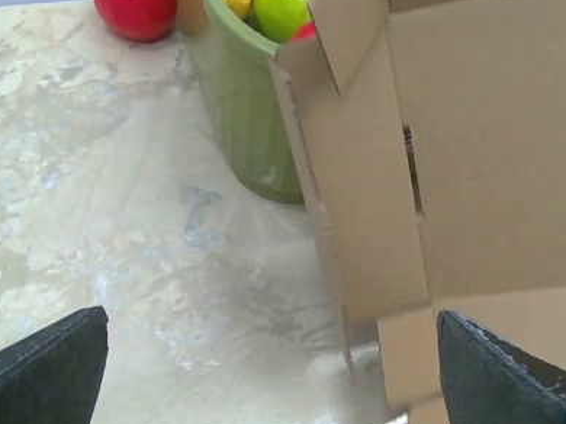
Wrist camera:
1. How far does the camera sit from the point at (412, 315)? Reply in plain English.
Looking through the camera, the point at (412, 315) is about 350 mm away.
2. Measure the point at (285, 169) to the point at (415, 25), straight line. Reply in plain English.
The straight-line distance between the point at (285, 169) and the point at (415, 25) is 142 mm.
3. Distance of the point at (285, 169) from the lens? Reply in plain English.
The depth of the point at (285, 169) is 398 mm.
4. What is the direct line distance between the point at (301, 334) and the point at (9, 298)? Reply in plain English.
The straight-line distance between the point at (301, 334) and the point at (9, 298) is 199 mm.
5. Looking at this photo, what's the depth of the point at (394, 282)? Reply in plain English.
Looking through the camera, the point at (394, 282) is about 339 mm away.
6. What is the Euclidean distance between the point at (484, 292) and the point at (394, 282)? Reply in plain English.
The 3D distance between the point at (484, 292) and the point at (394, 282) comes to 61 mm.
